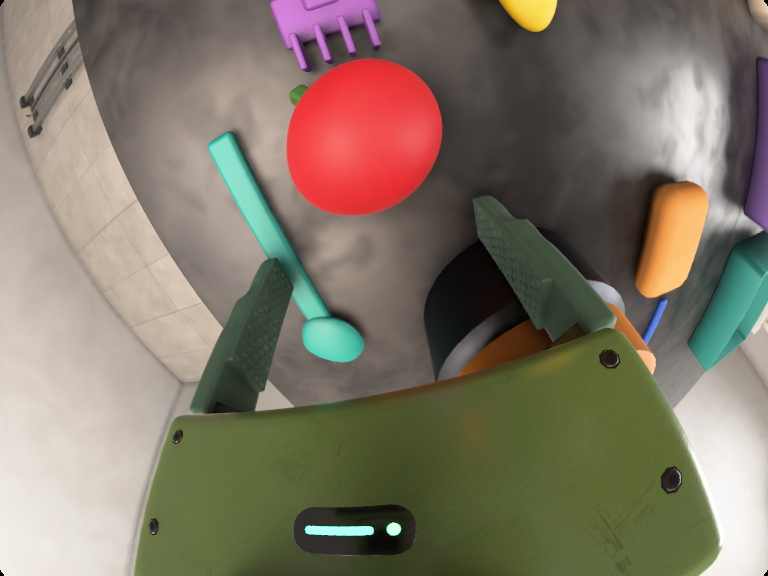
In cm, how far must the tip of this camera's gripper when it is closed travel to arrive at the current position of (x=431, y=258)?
3.3

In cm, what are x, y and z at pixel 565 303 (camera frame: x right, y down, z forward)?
(5.1, 0.4, 6.9)

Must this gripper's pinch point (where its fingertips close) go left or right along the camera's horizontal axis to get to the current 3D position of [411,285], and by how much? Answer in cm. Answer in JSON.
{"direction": "right", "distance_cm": 2.0}

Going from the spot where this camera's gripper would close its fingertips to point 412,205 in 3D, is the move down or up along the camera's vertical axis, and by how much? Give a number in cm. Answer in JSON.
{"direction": "up", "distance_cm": 1.9}

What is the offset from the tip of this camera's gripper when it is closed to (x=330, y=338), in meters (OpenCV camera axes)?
(-0.030, 0.054, 0.033)

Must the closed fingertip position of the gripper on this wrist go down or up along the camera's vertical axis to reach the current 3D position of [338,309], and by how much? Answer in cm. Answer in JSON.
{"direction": "down", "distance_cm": 3.5}

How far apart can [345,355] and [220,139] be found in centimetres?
14.9

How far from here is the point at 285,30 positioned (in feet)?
0.263

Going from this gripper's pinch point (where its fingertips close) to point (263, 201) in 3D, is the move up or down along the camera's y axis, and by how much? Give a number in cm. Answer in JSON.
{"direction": "up", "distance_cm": 2.0}

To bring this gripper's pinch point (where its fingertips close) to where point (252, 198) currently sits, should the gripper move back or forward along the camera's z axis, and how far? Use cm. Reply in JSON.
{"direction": "back", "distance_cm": 2.0}

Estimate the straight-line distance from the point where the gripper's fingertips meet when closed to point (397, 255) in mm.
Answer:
16

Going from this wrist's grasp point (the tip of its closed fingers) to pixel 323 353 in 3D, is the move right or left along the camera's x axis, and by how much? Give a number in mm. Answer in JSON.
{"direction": "left", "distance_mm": 36}

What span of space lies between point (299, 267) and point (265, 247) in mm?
22

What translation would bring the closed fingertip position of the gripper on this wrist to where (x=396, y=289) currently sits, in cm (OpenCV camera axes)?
(1.1, 2.3, 2.5)

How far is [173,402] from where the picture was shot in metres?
1.628

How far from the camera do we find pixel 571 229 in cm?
14.7

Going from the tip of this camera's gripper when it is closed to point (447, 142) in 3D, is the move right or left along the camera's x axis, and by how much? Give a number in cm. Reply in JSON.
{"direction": "right", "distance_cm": 3.3}

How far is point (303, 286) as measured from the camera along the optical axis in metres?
0.158

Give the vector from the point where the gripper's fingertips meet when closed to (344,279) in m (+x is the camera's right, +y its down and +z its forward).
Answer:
(-0.019, 0.017, 0.019)
